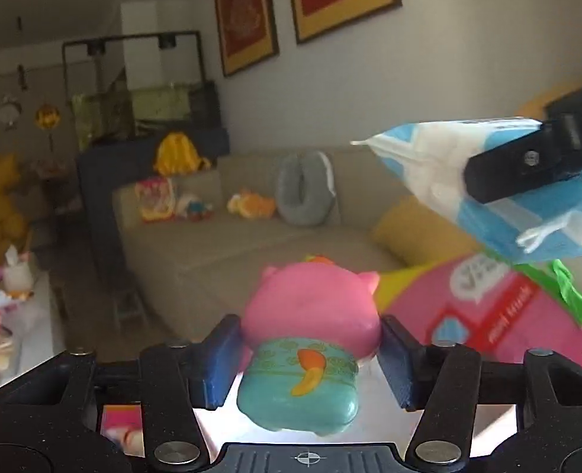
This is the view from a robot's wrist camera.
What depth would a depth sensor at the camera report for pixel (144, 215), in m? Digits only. 2.22
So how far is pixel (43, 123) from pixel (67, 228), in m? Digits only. 2.17
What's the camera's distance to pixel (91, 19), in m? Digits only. 4.10
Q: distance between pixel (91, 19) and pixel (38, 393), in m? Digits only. 5.15
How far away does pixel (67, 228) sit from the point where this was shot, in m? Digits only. 3.78
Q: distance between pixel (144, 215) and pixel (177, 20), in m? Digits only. 2.04
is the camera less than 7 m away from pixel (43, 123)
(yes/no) Yes
